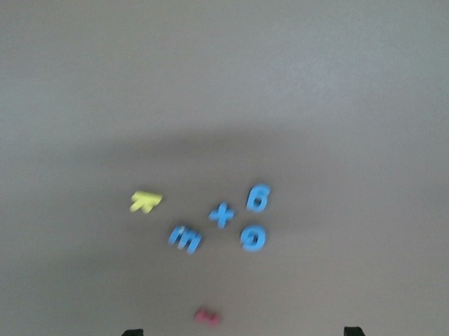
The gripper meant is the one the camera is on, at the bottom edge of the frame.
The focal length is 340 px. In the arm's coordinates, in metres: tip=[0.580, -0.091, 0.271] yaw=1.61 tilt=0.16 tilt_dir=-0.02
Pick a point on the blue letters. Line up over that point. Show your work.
Blue letters: at (221, 214)
Where the gripper would land: (257, 198)
Error right in the image ~ -0.045 m
Error up in the image ~ -0.019 m
Image right, in the arm's axes = (cos(yaw), sin(yaw)) = (cos(1.61), sin(1.61)) = (-0.039, 0.999)
Image up, in the arm's axes = (-sin(yaw), cos(yaw)) = (-0.999, -0.039)
Move = error right * image right + error up * image up = -0.045 * (-0.039, 0.999) + (-0.019) * (-0.999, -0.039) = (0.021, -0.044) m
New position = tip + move = (0.580, -0.091) + (0.021, -0.044) = (0.601, -0.135) m
Distance to move = sqrt(0.021**2 + (-0.044)**2) = 0.049 m
Lined up to begin with (within 0.02 m)? 0.049 >= 0.02, so no
